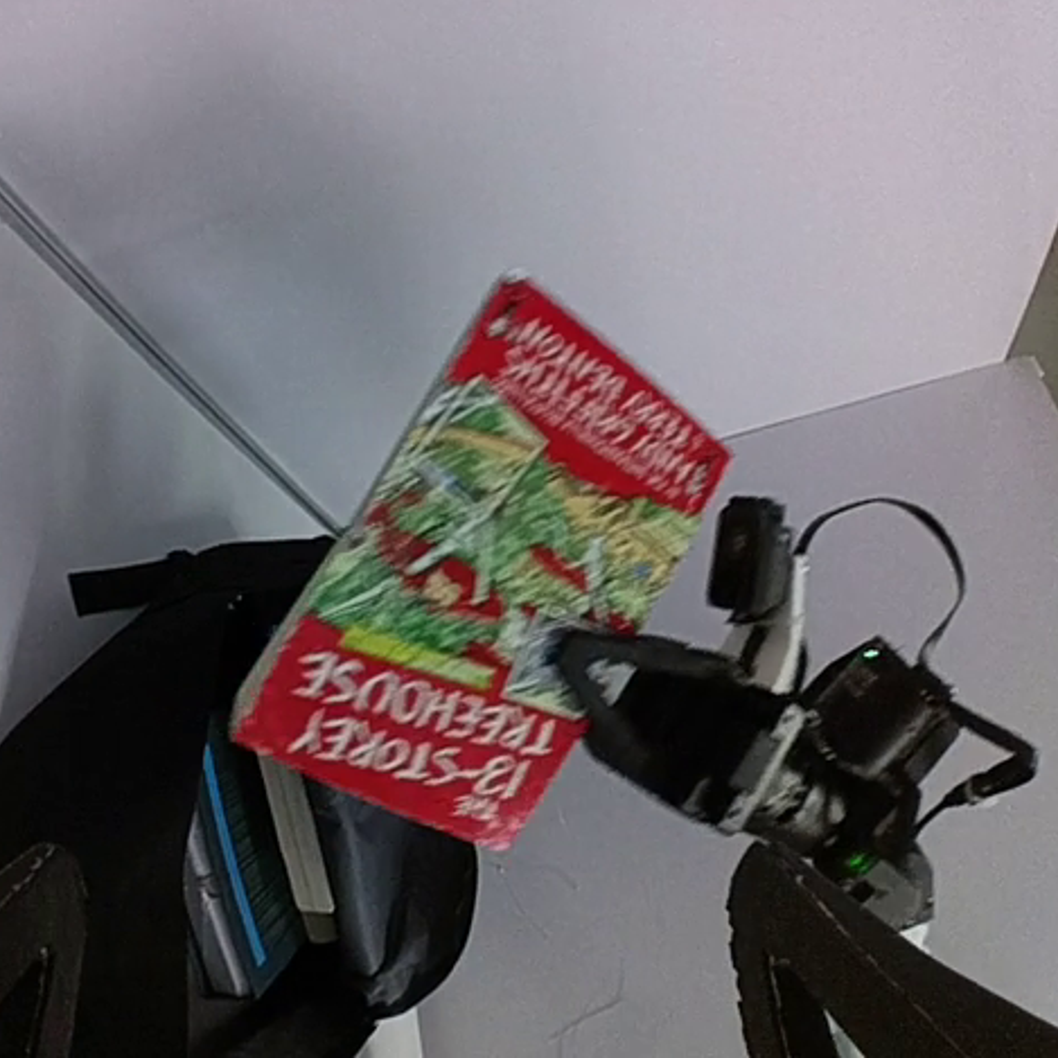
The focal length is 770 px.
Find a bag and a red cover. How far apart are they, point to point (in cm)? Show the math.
Bag: at (91, 777), depth ≈ 32.0 cm
Red cover: at (538, 499), depth ≈ 29.1 cm
Offset across the image ≈ 23.5 cm
Depth offset = 32.0 − 29.1 = 2.9 cm
Distance = √(offset across the image² + depth offset²) = √(23.5² + 2.9²) = 23.7 cm
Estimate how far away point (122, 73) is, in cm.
40.1
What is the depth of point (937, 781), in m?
0.66
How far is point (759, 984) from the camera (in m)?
0.08
